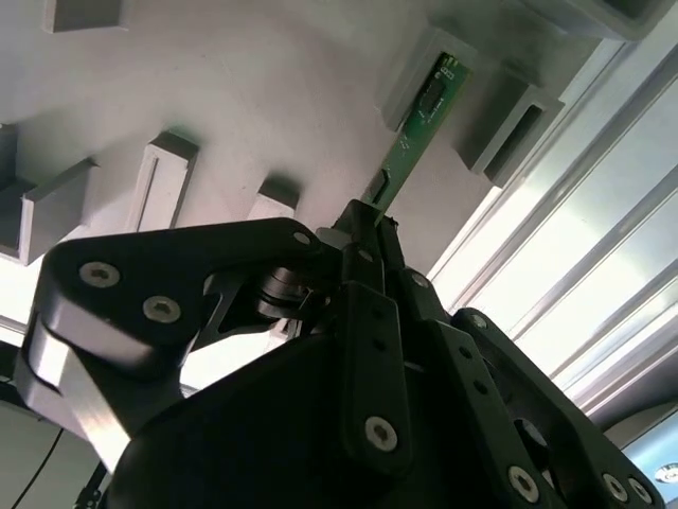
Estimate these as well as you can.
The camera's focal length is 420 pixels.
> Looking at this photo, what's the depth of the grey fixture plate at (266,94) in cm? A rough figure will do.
16 centimetres
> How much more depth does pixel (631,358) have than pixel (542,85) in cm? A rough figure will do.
8 centimetres
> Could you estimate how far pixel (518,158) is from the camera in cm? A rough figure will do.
15 centimetres
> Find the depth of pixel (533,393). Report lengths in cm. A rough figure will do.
10 centimetres
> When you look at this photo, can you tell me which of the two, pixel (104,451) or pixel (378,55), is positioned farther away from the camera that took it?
pixel (378,55)
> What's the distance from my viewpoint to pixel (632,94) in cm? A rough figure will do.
17 centimetres
